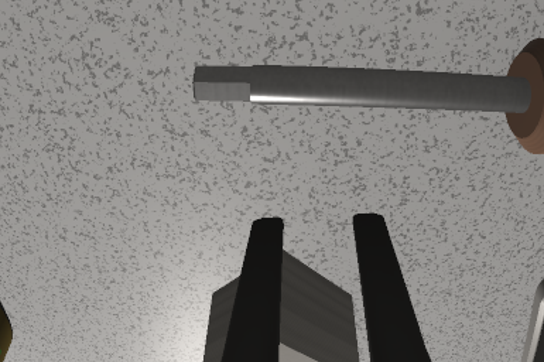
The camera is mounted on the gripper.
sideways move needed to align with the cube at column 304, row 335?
0.004 m left

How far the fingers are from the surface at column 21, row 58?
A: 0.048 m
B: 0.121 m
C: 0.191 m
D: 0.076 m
D

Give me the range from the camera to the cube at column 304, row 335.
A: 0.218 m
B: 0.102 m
B

